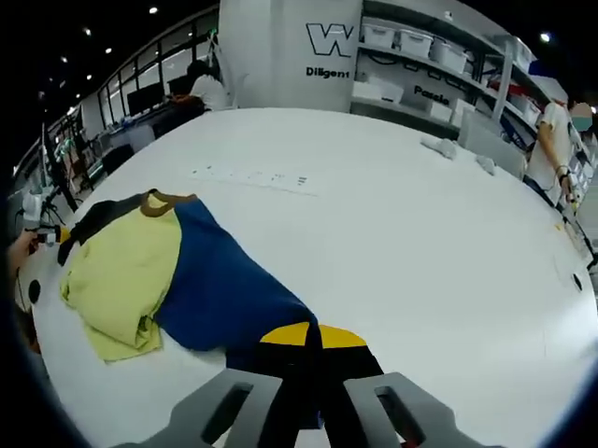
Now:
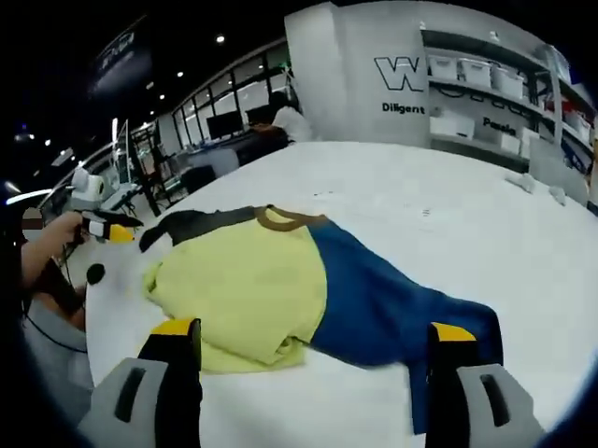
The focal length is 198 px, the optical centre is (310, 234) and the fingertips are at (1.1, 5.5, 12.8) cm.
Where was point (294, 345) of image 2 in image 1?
[153, 328]
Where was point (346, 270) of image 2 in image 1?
[198, 251]
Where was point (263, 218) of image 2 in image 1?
[144, 205]
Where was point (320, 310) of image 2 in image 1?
[162, 290]
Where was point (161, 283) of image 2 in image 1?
[71, 287]
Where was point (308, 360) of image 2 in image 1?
[164, 344]
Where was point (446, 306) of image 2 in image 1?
[272, 296]
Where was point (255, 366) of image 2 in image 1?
[130, 350]
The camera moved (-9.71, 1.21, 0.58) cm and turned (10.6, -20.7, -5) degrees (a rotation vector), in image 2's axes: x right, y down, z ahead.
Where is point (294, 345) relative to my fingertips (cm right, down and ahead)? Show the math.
Match in image 1: (153, 328)
Lens distortion: too large to triangulate
Depth ≈ 16.1 cm
Right of the camera ≈ -1.4 cm
Down from the camera ≈ 10.2 cm
From the fingertips = (right, down, depth) − fingertips = (-1.4, 10.2, 16.1) − (1.1, 5.5, 12.8) = (-2.5, 4.7, 3.3) cm
Between the fingers? no
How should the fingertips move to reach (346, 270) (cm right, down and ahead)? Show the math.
Match in image 1: (198, 251)
Lens distortion: too large to triangulate
Depth ≈ 22.7 cm
Right of the camera = (x − centre x) × depth / focal length = (346 − 310) × 22.7 / 198 = 4.1 cm
Down from the camera = (y − centre y) × depth / focal length = (270 − 234) × 22.7 / 198 = 4.1 cm
From the fingertips = (right, down, depth) − fingertips = (4.1, 4.1, 22.7) − (1.1, 5.5, 12.8) = (3.0, -1.4, 9.9) cm
Between the fingers? no
